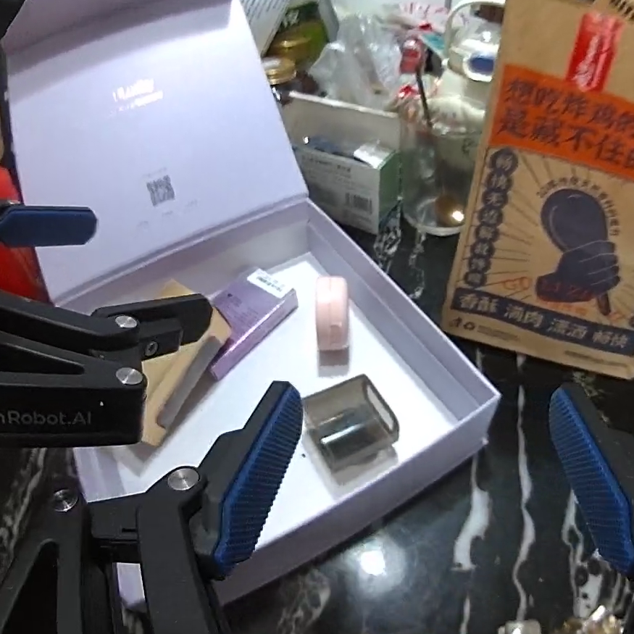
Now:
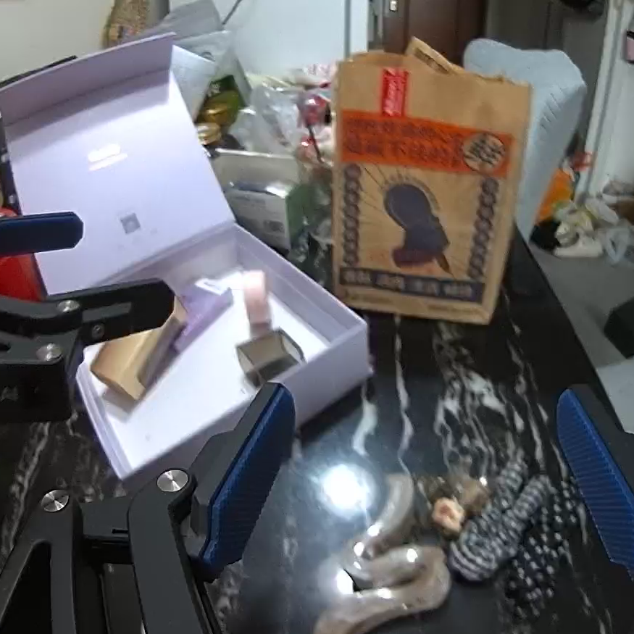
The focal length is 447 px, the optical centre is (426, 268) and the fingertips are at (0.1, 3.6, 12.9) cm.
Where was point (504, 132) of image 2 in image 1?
out of view
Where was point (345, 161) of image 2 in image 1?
[495, 144]
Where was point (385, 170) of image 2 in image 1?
[555, 167]
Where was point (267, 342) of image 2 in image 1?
[344, 390]
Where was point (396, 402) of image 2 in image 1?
[517, 492]
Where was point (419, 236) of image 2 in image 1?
[581, 266]
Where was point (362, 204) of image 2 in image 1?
[509, 209]
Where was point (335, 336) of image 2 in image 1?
[450, 402]
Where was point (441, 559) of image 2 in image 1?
out of view
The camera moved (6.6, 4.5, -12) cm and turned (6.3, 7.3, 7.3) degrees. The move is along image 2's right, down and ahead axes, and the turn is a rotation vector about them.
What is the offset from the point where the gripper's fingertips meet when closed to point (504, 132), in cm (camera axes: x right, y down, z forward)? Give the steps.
Match in image 1: out of view, so can't triangulate
Depth by eye ≈ 32.5 cm
Right of the camera ≈ 5.9 cm
Down from the camera ≈ -10.3 cm
From the fingertips = (right, down, depth) − fingertips = (5.9, -10.3, 32.5) − (0.1, 3.6, 12.9) = (5.8, -13.9, 19.6) cm
Would closing now pinch that exact spot? no
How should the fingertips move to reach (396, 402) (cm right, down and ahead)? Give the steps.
Match in image 1: (517, 492)
Lens distortion: too large to triangulate
Depth by eye ≈ 35.0 cm
Right of the camera ≈ -2.4 cm
Down from the camera ≈ 10.8 cm
From the fingertips = (right, down, depth) − fingertips = (-2.4, 10.8, 35.0) − (0.1, 3.6, 12.9) = (-2.5, 7.2, 22.1) cm
Would closing now pinch that exact spot? no
